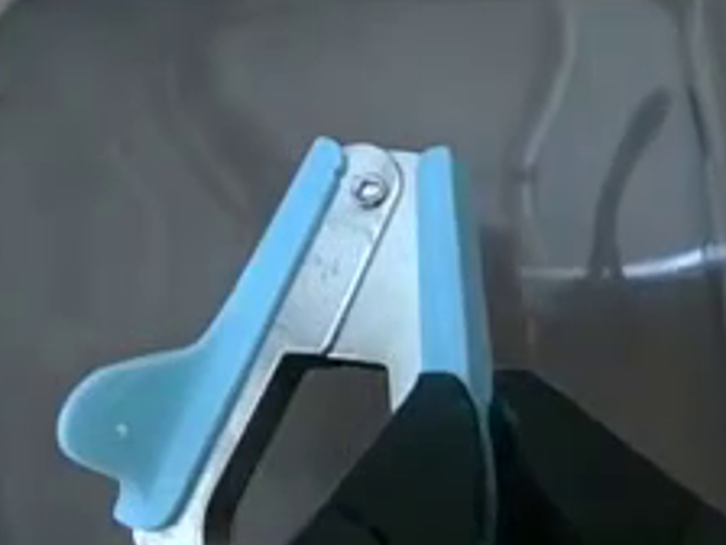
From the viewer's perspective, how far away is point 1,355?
0.18 metres

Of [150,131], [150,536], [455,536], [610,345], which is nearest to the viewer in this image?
[455,536]

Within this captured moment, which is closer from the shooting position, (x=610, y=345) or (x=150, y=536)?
(x=150, y=536)

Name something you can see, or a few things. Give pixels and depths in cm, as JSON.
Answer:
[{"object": "light-blue staple remover", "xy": [260, 371], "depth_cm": 11.8}]

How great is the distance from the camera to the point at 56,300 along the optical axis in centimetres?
17.5

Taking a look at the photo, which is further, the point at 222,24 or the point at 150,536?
the point at 222,24

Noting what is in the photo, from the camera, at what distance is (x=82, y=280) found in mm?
174

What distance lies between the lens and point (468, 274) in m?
0.12

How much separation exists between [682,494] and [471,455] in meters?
0.02

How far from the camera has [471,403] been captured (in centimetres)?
9.6

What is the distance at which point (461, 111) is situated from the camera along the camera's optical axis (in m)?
0.16

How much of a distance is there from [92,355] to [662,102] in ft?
0.32

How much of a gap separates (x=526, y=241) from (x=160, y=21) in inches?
2.81

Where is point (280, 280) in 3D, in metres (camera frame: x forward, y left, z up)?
(0.120, 0.009, -0.001)

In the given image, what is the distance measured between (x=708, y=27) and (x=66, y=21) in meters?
0.10

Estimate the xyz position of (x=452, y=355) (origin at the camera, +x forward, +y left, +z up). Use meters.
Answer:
(0.109, -0.009, -0.008)

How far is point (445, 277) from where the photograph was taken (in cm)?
11.4

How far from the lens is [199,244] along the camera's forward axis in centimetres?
16.9
